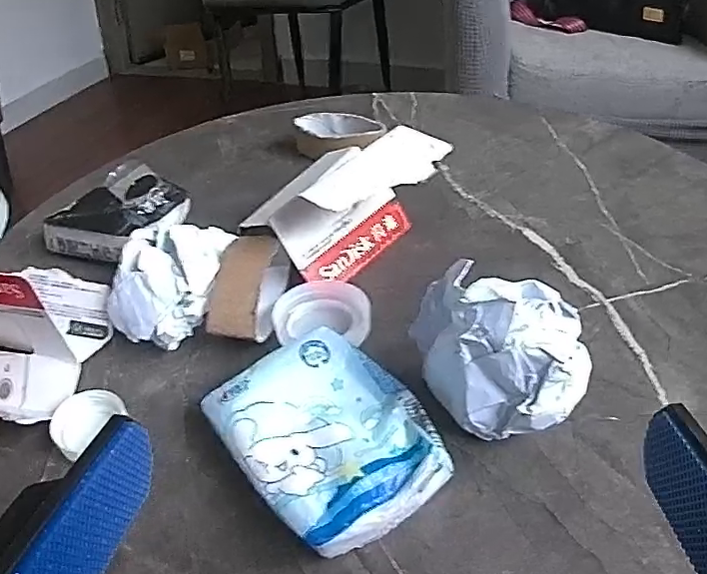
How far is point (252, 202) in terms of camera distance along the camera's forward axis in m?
0.352

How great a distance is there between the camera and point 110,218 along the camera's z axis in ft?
0.997

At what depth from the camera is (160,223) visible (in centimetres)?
30.7

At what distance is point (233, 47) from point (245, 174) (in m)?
2.264

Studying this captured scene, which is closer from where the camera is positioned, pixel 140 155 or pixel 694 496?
pixel 694 496

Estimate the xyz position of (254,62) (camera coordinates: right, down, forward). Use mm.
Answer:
(-385, -841, 2193)

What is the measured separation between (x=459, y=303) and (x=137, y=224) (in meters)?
0.183

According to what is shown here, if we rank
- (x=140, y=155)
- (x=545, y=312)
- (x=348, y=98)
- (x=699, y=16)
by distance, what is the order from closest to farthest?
(x=545, y=312), (x=140, y=155), (x=348, y=98), (x=699, y=16)

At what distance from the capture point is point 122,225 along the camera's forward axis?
0.299 metres

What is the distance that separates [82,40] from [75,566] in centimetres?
259.4

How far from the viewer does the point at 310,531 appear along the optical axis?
0.169 metres

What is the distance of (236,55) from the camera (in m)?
2.334

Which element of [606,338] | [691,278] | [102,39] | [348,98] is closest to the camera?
[606,338]

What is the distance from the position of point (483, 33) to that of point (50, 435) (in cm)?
92.2

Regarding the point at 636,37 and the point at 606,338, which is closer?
the point at 606,338

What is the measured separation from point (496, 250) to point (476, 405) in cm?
12.0

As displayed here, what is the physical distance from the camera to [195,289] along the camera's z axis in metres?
0.243

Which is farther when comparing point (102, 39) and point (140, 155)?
point (102, 39)

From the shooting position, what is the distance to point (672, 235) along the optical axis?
0.966 feet

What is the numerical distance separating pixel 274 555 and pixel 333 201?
0.441ft

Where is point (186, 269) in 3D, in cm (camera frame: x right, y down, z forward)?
(-6.9, -0.7, 24.6)

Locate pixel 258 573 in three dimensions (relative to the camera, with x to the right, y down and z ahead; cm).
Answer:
(-3.0, 8.9, 17.4)

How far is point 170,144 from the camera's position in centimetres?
42.8
